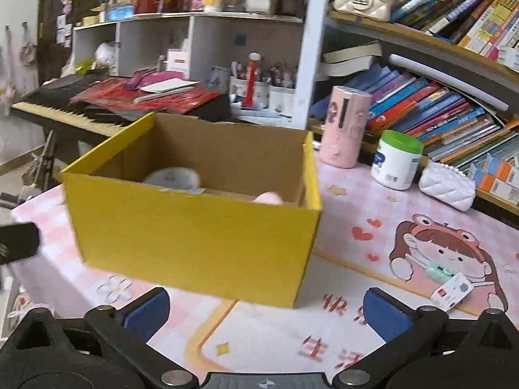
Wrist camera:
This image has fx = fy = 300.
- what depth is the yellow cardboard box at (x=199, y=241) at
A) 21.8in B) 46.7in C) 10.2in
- C
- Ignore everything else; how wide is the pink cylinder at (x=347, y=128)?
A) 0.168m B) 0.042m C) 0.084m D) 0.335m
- C
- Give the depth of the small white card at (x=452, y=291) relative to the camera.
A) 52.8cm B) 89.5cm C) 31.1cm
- C
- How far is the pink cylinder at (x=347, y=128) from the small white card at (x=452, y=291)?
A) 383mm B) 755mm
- A
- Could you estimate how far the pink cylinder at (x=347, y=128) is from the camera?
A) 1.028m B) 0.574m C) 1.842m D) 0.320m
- B
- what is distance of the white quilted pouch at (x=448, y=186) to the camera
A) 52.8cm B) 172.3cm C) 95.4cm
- A
